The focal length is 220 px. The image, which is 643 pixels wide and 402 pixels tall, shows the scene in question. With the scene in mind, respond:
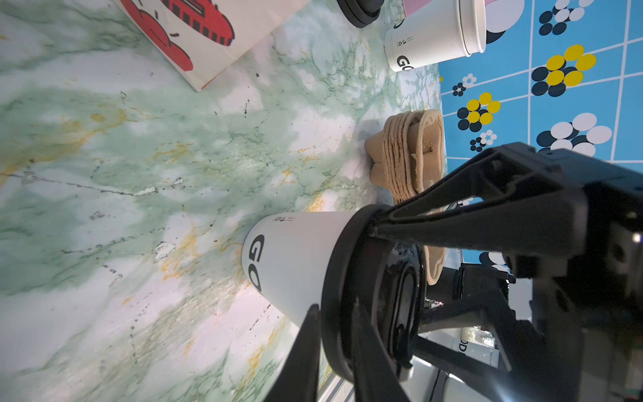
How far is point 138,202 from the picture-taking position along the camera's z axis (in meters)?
0.134

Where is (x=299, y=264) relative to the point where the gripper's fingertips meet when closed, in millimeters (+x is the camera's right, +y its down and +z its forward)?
(-19, -10, 31)

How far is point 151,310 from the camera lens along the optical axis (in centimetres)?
13.8

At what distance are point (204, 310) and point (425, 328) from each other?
151mm

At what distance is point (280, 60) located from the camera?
0.210 meters

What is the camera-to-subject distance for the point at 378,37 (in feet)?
1.131

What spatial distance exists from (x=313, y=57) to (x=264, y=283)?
8.37 inches

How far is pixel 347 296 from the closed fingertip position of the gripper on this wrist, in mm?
11

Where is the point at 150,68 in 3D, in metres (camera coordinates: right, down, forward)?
(-0.114, -0.068, 0.138)

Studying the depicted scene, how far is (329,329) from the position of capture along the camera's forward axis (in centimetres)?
9.9

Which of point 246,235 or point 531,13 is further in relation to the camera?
point 531,13

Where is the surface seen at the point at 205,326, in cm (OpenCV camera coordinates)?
(-9.3, 9.4, 16.0)

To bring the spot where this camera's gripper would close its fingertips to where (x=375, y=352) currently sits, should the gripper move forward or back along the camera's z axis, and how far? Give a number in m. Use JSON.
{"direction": "back", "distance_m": 0.027}

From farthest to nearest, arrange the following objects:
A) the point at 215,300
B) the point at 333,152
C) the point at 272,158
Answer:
1. the point at 333,152
2. the point at 272,158
3. the point at 215,300

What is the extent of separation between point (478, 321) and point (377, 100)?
0.284 meters

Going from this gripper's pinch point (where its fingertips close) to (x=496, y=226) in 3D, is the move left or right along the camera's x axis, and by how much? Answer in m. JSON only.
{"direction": "right", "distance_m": 0.060}

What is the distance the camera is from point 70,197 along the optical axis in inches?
4.49

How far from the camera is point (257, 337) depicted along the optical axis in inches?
7.47

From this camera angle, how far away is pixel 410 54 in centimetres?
34.0

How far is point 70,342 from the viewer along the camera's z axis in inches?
4.49

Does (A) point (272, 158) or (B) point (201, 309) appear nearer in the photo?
(B) point (201, 309)

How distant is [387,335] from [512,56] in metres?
0.669

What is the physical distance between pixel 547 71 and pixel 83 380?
781 mm

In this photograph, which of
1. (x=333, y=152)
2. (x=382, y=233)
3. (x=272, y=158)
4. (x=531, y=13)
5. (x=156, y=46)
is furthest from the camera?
(x=531, y=13)

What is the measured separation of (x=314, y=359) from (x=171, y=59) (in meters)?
0.173

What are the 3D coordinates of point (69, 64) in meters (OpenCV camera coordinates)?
(-0.135, -0.057, 0.114)

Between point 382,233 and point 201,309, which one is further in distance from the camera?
point 201,309
